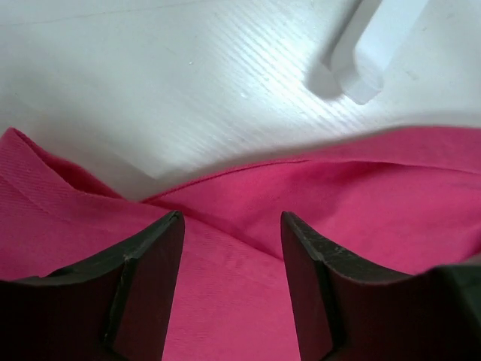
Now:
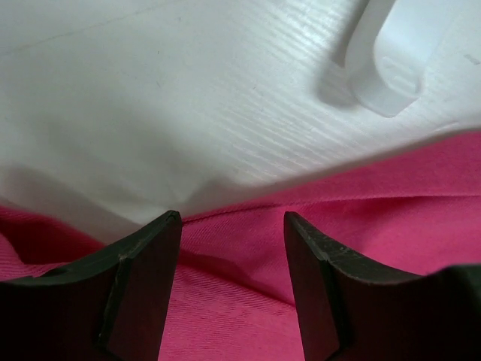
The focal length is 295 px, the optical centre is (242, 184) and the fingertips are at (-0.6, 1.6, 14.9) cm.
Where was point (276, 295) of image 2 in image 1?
[265, 248]
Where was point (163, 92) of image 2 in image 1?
[193, 69]
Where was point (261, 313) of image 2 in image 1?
[251, 264]
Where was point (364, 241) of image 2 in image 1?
[338, 198]
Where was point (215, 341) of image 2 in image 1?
[210, 292]
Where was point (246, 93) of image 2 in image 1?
[256, 79]
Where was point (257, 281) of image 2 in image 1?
[250, 237]
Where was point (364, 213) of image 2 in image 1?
[338, 181]
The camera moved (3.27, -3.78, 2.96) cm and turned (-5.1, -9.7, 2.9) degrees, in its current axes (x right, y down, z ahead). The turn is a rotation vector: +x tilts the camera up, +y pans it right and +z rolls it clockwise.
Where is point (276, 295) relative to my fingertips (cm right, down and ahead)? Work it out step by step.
In image 1: (265, 248)
Lens distortion: small
Corrected for the turn = (265, 248) rotated by (5.1, 9.7, -2.9) degrees = (318, 220)
Disparity in y = 220 − 295 = -75 px
Pixels from centre = 220 − 184 = 36 px
Depth = (focal length × move down − pixels from centre × move ahead) / disparity = (295 × (-3.78) − 36 × 2.96) / (-75) = (-1115.1 − 106.56) / (-75) = -1221.66 / (-75) = 16.3 cm
Right of the camera = (x − centre x) × depth / focal length = (276 − 242) × 16.3 / 295 = 1.9 cm
Down from the camera = (y − centre y) × depth / focal length = (295 − 184) × 16.3 / 295 = 6.1 cm
Offset = (right, down, depth) − fingertips = (1.9, 6.1, 16.3) − (-0.6, 1.6, 14.9) = (2.5, 4.5, 1.4) cm
Between the fingers? no
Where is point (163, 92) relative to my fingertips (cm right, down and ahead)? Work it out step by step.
In image 1: (193, 69)
Lens distortion: small
Corrected for the turn = (193, 69) rotated by (5.1, 9.7, -2.9) degrees = (236, 41)
Disparity in x = 236 − 163 = 73 px
Pixels from centre = 236 − 242 = -6 px
Depth = (focal length × move right − pixels from centre × move ahead) / disparity = (295 × 3.27 − (-6) × 2.96) / 73 = (964.65 − (-17.76)) / 73 = 982.41 / 73 = 13.5 cm
Right of the camera = (x − centre x) × depth / focal length = (163 − 242) × 13.5 / 295 = -3.6 cm
Down from the camera = (y − centre y) × depth / focal length = (92 − 184) × 13.5 / 295 = -4.2 cm
Offset = (right, down, depth) − fingertips = (-3.6, -4.2, 13.5) − (-0.6, 1.6, 14.9) = (-3.0, -5.8, -1.4) cm
Between the fingers? no
